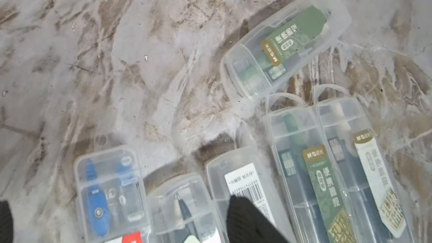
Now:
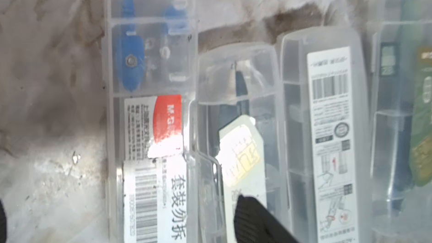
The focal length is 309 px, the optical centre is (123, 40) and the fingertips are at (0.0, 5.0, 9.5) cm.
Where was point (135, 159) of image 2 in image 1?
out of view
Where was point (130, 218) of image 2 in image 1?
out of view
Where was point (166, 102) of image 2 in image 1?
[130, 240]
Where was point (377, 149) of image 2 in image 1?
[305, 238]
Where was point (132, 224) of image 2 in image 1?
out of view
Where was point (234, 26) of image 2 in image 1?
[172, 163]
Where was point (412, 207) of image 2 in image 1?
out of view
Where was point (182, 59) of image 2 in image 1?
[136, 202]
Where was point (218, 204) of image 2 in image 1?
out of view
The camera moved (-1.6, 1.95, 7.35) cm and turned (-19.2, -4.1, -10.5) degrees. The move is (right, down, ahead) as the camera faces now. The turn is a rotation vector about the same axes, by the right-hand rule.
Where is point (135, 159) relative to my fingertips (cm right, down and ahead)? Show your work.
In image 1: out of view, so can't triangulate
Depth by eye ≈ 13.9 cm
Right of the camera ≈ 0.5 cm
Down from the camera ≈ 5.0 cm
Offset = (right, down, depth) - fingertips = (0.5, 5.0, 13.9) - (0.0, 5.0, 9.5) = (0.5, 0.0, 4.4) cm
If I closed now, would that point be between the fingertips? no
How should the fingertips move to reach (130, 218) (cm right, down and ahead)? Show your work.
In image 1: out of view, so can't triangulate
Depth by eye ≈ 14.1 cm
Right of the camera ≈ 0.3 cm
Down from the camera ≈ 7.6 cm
Offset = (right, down, depth) - fingertips = (0.3, 7.6, 14.1) - (0.0, 5.0, 9.5) = (0.3, 2.6, 4.6) cm
If I closed now, would that point be between the fingertips? no
